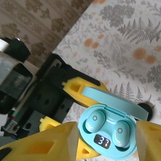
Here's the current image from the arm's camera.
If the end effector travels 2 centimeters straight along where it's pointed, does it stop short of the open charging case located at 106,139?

yes

